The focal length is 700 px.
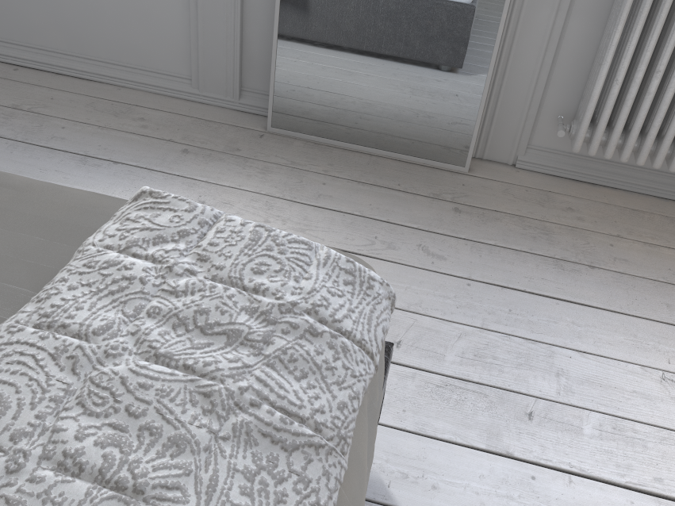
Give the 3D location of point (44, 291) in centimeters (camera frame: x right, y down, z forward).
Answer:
(-33, 4, 78)

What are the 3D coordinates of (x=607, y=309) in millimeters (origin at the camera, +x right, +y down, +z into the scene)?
(682, 143, 1773)

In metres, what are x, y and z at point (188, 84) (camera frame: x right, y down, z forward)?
(-0.51, -0.58, 2.41)

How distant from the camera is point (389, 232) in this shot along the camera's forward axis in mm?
1933

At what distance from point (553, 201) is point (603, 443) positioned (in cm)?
90

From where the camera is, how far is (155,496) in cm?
59

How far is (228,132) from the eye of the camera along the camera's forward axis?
2.27 m

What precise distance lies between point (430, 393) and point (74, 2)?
5.83 feet

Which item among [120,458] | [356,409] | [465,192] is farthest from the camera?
[465,192]

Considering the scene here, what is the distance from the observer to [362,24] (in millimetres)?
2049

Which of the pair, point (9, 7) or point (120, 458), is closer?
point (120, 458)

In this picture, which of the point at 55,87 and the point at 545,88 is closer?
the point at 545,88

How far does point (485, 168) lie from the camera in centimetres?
226

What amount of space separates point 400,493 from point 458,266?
27.9 inches

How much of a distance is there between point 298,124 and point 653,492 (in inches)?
57.5

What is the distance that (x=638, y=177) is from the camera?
2232mm

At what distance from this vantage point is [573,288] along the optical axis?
182 cm

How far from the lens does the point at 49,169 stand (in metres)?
2.01

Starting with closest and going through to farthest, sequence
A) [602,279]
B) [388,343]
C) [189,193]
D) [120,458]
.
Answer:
[120,458]
[388,343]
[602,279]
[189,193]

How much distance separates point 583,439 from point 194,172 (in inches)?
50.2

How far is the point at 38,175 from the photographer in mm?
1978

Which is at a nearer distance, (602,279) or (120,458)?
(120,458)

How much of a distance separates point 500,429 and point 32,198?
0.99 m
